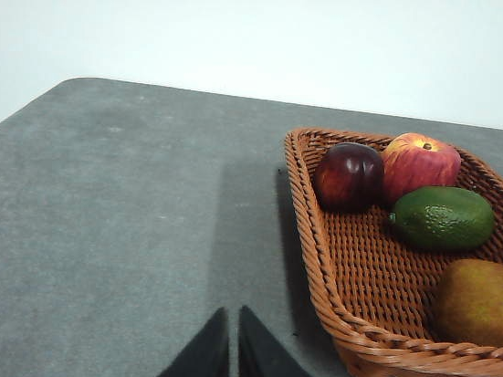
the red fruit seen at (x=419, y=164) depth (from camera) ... 36.3 centimeters
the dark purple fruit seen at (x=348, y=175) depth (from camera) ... 36.2 centimeters
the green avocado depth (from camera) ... 32.5 centimeters
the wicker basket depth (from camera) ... 19.5 centimeters
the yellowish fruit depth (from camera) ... 24.0 centimeters
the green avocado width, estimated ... 5.3 centimeters
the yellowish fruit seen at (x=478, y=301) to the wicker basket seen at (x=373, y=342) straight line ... 8.9 centimeters
